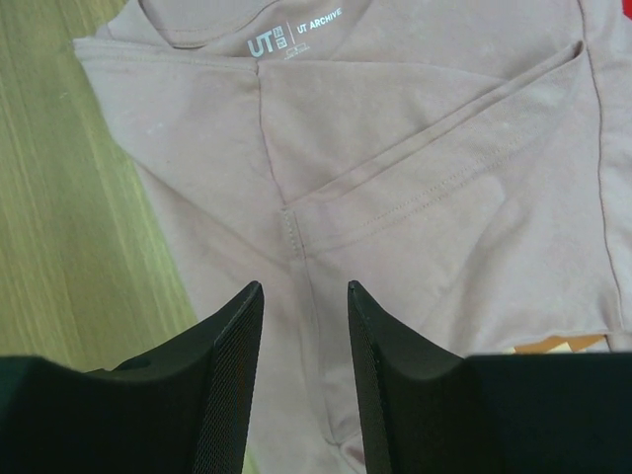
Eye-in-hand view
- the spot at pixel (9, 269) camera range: 21.6 centimeters
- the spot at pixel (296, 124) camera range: 20.1 centimeters
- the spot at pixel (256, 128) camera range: 20.2 centimeters
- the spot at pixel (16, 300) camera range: 21.6 centimeters
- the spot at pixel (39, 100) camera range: 21.7 centimeters
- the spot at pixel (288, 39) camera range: 20.5 centimeters
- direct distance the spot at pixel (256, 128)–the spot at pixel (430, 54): 9.2 centimeters
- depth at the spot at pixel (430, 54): 17.8 centimeters
